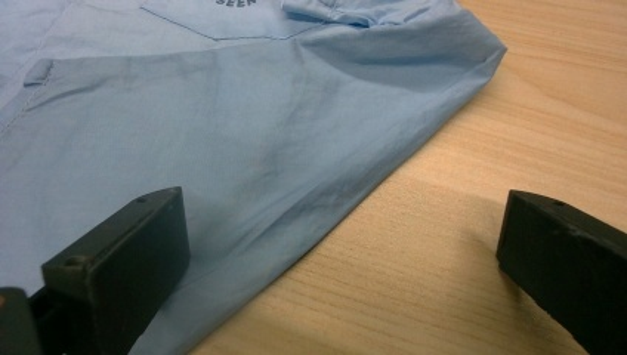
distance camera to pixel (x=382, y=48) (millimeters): 113
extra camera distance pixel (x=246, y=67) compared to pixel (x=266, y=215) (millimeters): 28
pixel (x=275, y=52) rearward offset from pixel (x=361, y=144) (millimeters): 21
